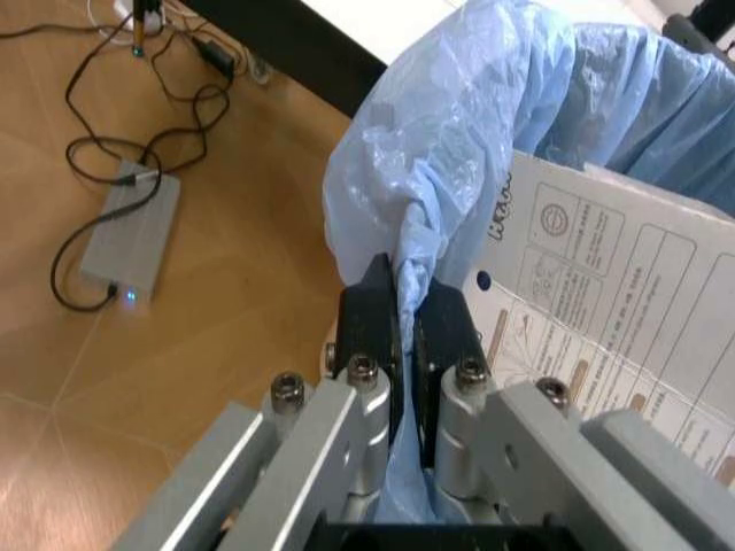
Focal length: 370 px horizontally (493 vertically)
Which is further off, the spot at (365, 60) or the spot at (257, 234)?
It would be the spot at (257, 234).

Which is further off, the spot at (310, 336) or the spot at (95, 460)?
It would be the spot at (310, 336).

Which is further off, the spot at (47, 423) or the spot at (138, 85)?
It would be the spot at (138, 85).

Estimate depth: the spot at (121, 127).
The spot at (121, 127) sits about 38.9 inches away.

